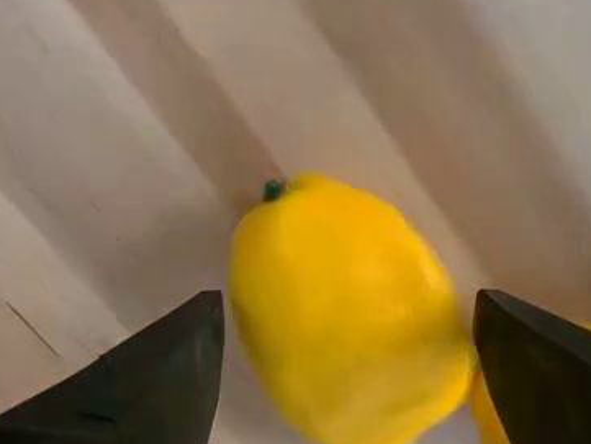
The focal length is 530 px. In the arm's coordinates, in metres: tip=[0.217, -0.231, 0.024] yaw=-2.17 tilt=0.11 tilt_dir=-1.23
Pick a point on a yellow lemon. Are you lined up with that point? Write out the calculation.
Yellow lemon: pixel (347, 320)
Where the gripper would land: (361, 313)
Error right in the picture ≈ -0.003 m
Error up in the picture ≈ 0.001 m
Picture right, in the arm's axes = (cos(yaw), sin(yaw)) = (cos(-2.17), sin(-2.17)) = (-0.564, -0.826)
Picture up, in the arm's axes = (-sin(yaw), cos(yaw)) = (0.826, -0.564)
Move = error right × picture right + error up × picture up = -0.003 × (-0.564, -0.826) + 0.001 × (0.826, -0.564) = (0.003, 0.002) m
Goal = tip + move = (0.217, -0.231) + (0.003, 0.002) = (0.220, -0.229) m
Length of the move = √(0.003² + 0.002²) = 0.004 m
Lined up (within 0.02 m)? 0.004 < 0.02, so yes
